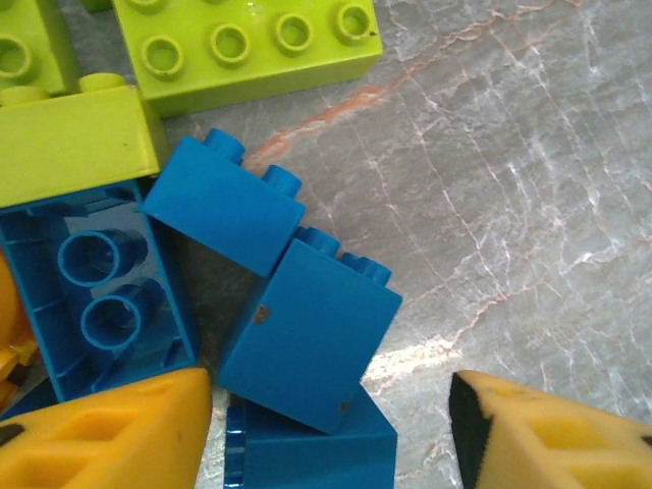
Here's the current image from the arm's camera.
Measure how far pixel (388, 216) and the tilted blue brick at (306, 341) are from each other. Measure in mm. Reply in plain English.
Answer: The 3D distance between pixel (388, 216) and the tilted blue brick at (306, 341) comes to 56 millimeters.
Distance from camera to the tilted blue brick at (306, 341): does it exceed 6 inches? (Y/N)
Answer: N
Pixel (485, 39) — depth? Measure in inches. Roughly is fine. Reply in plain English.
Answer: The camera sees pixel (485, 39) at a depth of 5 inches.
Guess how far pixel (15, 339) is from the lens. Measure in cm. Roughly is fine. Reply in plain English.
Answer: Relative to the camera, pixel (15, 339) sits at a depth of 10 centimeters.
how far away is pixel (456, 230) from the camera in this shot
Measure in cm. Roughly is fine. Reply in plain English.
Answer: The depth of pixel (456, 230) is 14 centimeters.
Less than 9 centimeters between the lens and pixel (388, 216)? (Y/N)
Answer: N
